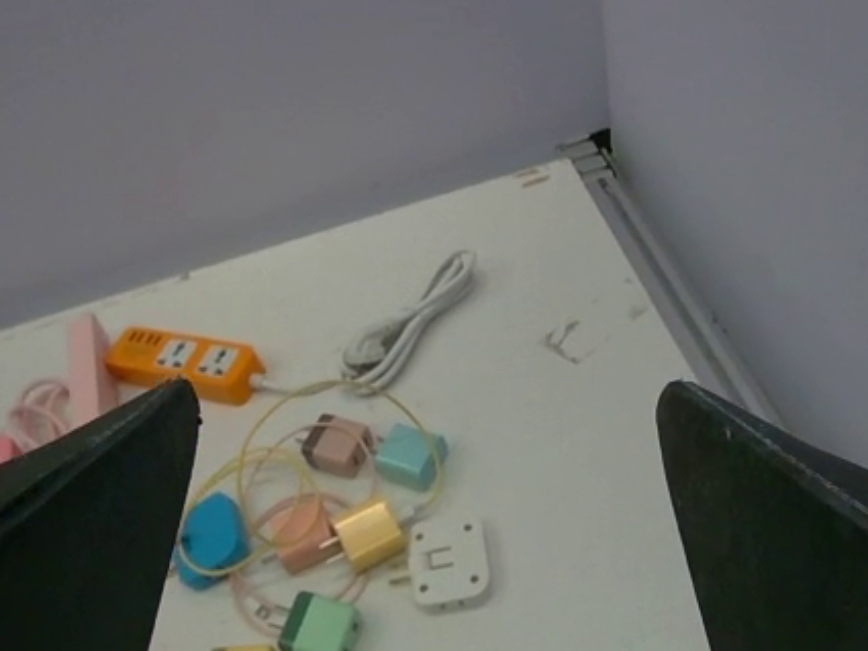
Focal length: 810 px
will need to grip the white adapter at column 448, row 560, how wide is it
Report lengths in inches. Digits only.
2.2
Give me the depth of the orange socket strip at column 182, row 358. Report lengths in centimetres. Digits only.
75.1
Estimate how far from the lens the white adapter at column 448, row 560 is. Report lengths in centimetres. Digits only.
56.5
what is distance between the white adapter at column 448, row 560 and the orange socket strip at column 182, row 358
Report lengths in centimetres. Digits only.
33.3
